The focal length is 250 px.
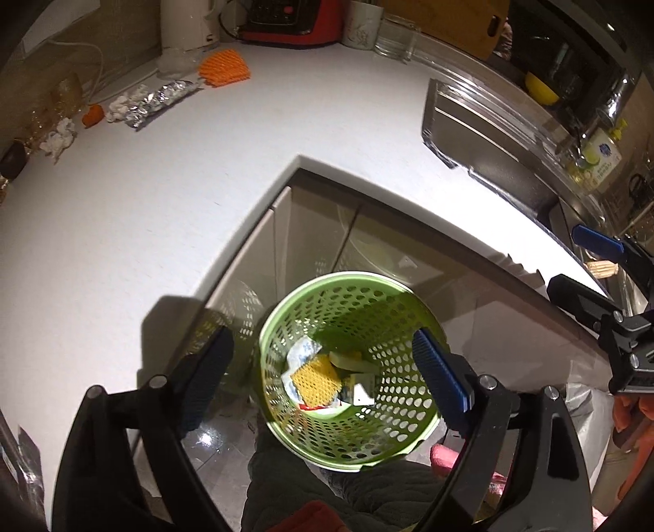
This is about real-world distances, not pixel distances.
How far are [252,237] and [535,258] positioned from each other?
314 millimetres

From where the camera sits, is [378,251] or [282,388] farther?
[282,388]

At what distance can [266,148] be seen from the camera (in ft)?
0.708

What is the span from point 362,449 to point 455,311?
24.9cm

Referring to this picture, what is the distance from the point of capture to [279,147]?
21.8cm

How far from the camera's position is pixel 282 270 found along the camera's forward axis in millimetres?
434

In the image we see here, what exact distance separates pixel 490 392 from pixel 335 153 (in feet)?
0.737

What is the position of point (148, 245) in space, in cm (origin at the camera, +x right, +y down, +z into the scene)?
(-13.0, -1.5, 15.6)

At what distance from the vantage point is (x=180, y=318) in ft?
0.456

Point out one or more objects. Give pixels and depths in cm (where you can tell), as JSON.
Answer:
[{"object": "small orange scrap", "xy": [93, 114]}, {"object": "yellow mesh sponge", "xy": [316, 376]}, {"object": "white counter", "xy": [122, 204], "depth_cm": 16.8}, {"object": "green perforated basket", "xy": [413, 429], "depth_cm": 28.7}]

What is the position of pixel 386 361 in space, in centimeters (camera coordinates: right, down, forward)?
(13.0, 19.3, 47.1)

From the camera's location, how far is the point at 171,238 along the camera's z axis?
161mm

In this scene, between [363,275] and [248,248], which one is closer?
[248,248]

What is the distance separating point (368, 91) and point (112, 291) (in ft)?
1.308

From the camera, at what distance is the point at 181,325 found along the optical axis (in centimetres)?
14.2

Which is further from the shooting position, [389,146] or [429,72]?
[429,72]

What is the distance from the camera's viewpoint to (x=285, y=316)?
321 mm

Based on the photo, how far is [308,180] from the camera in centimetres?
25.4
